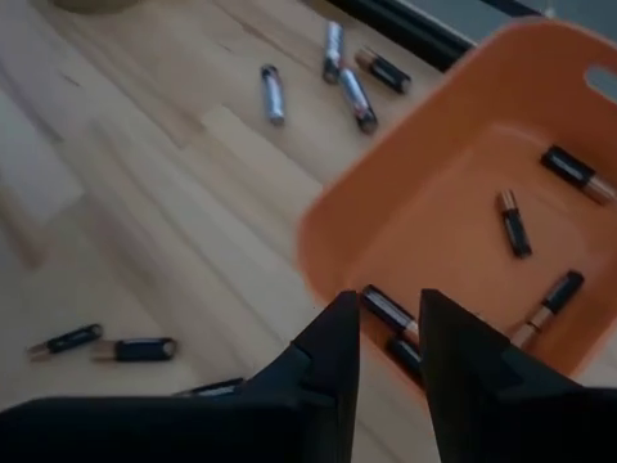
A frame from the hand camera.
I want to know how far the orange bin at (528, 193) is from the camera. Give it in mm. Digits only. 265
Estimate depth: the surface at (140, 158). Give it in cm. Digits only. 32.6
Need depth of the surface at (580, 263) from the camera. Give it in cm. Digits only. 24.3
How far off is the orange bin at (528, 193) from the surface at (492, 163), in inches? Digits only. 1.2
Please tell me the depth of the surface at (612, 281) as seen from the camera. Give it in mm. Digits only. 225
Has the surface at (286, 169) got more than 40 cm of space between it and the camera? no
